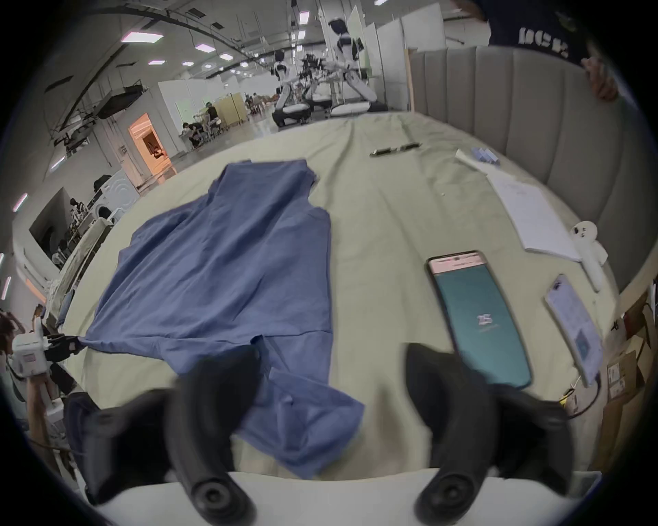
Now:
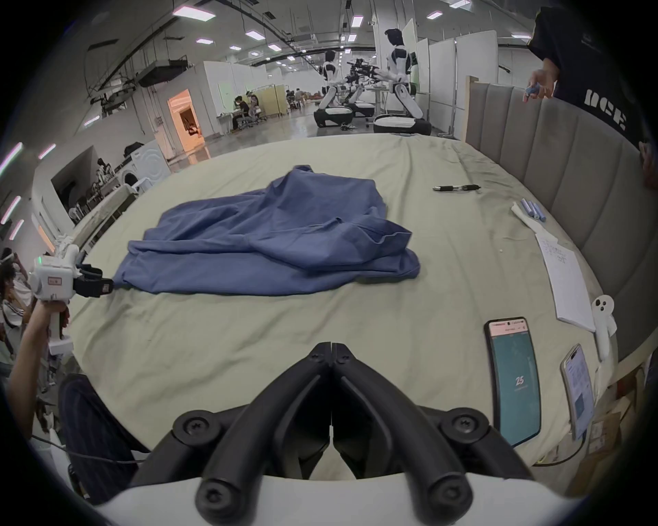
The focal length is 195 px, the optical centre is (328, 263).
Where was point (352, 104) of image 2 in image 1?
[309, 100]
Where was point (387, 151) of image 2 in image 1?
[330, 133]
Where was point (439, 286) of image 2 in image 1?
[367, 235]
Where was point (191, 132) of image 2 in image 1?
[157, 154]
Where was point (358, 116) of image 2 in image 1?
[316, 110]
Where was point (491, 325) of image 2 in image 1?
[434, 262]
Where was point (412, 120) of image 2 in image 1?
[367, 104]
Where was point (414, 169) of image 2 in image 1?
[354, 143]
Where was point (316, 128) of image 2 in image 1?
[277, 129]
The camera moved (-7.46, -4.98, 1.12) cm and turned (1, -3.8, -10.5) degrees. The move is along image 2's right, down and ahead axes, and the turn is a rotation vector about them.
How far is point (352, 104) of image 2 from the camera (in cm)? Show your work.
Same point in image 1: (309, 100)
Lens distortion: too large to triangulate
Depth by eye ≈ 350.8 cm
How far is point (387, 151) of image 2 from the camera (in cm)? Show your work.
Same point in image 1: (330, 133)
Lens distortion: too large to triangulate
Depth by eye ≈ 59.3 cm
